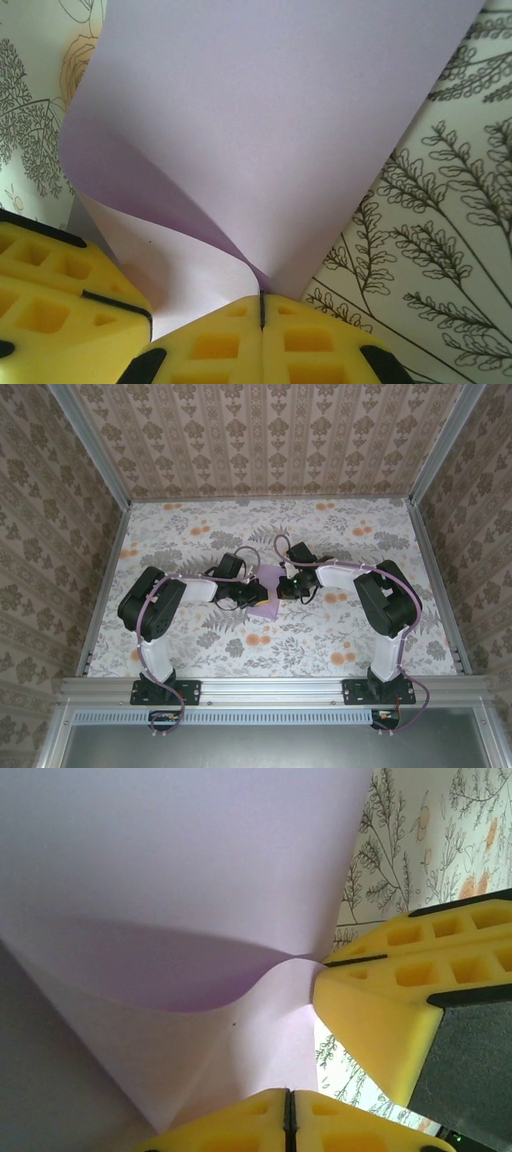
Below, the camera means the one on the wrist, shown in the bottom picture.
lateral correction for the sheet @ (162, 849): left
